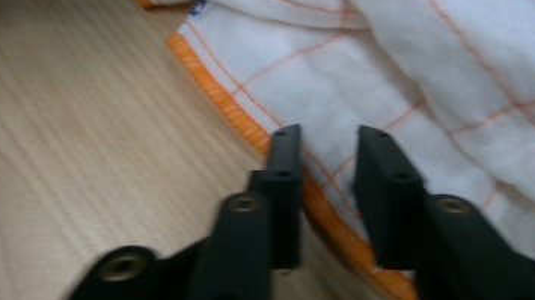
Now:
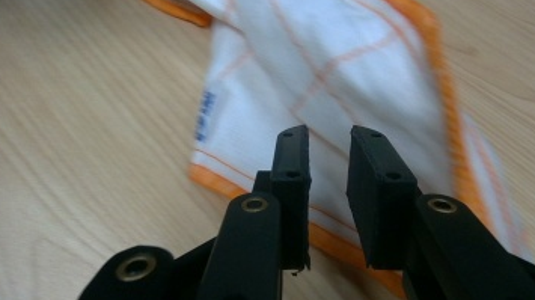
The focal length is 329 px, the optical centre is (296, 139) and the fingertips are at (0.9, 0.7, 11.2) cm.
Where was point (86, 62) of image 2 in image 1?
[127, 69]
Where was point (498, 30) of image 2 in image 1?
out of view
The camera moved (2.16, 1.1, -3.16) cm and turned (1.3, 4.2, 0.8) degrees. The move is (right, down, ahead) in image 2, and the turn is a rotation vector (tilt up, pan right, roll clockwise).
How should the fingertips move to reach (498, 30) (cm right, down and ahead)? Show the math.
Same point in image 1: out of view, so can't triangulate
Depth by eye ≈ 20.5 cm
Right of the camera ≈ 12.7 cm
Down from the camera ≈ -6.9 cm
From the fingertips = (right, down, depth) - fingertips = (12.7, -6.9, 20.5) - (0.9, 0.7, 11.2) = (11.8, -7.6, 9.3) cm
Between the fingers? no
